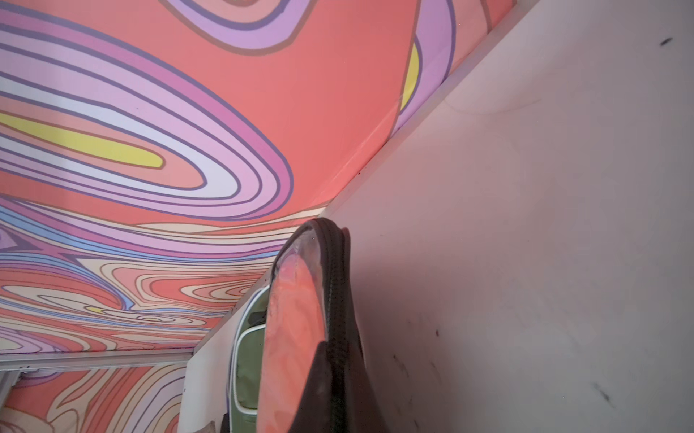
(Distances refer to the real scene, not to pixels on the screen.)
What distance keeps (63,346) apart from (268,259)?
2.090 ft

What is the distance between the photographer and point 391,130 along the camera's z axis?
0.254 meters

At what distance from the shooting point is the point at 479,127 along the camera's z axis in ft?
0.540

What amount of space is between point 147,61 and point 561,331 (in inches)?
11.94

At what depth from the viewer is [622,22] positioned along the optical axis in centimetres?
11.8

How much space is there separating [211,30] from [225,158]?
11.3 cm

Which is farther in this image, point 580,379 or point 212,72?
point 212,72

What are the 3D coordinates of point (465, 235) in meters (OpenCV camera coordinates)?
(0.083, 0.012, 0.155)

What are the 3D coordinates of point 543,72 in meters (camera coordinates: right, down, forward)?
(0.121, -0.078, 0.141)

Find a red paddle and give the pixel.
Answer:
(296, 336)

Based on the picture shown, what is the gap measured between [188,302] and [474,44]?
0.624m

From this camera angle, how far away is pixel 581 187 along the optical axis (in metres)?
0.116

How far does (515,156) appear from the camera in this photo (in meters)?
0.142

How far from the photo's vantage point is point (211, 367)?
55.7 cm

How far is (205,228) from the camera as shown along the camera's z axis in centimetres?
34.4

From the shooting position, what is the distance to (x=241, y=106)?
0.220m

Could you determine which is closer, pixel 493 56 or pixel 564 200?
pixel 564 200

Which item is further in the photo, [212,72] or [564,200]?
[212,72]

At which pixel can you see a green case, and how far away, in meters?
(249, 360), 0.279 meters
